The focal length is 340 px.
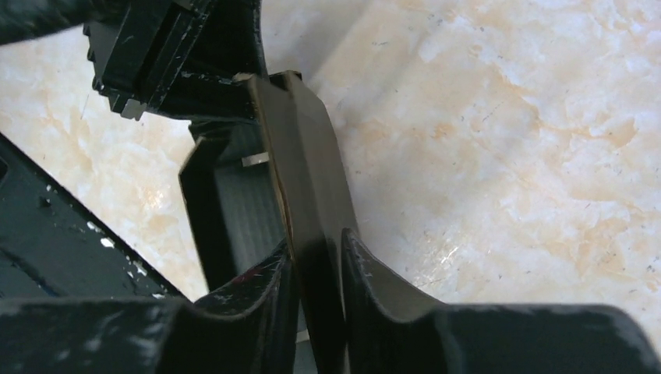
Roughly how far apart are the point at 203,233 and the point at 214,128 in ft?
0.25

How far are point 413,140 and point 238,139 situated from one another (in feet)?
0.40

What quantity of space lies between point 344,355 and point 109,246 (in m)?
0.21

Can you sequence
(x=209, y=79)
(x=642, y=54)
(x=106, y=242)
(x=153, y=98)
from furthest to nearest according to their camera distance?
1. (x=106, y=242)
2. (x=642, y=54)
3. (x=209, y=79)
4. (x=153, y=98)

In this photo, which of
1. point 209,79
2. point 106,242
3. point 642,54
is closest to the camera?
point 209,79

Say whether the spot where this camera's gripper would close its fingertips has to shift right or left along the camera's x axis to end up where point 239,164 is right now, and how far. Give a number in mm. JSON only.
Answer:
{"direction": "left", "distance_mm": 61}

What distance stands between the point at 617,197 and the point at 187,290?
11.90 inches

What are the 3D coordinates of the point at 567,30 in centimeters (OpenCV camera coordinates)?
(15.5, -10.4, 21.8)

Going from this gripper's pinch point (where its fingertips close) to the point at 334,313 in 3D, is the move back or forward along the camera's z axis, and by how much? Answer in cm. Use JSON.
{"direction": "back", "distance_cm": 2.0}

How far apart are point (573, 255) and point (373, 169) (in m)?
0.14

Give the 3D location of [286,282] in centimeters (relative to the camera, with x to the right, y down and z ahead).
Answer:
(-1.3, 2.8, 10.0)

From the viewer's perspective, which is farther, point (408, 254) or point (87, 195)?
point (87, 195)

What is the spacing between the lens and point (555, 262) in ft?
0.72

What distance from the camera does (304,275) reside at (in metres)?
0.11

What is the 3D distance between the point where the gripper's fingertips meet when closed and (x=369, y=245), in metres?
0.09

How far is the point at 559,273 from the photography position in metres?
0.22

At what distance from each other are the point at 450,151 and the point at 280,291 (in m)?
0.17

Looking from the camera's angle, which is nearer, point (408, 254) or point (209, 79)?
point (209, 79)

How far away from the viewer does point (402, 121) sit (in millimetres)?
230

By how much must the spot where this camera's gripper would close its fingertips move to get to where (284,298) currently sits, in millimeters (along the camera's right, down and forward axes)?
(-9, 11, -53)

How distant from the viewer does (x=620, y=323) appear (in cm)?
3.3

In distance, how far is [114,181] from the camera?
25.3cm

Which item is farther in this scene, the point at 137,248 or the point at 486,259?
the point at 137,248

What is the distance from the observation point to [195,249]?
24.7 centimetres

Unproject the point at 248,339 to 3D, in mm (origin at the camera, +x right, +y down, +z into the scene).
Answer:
(-13, 24, 54)

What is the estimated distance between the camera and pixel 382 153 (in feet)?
0.76

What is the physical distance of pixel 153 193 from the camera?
25.0 cm
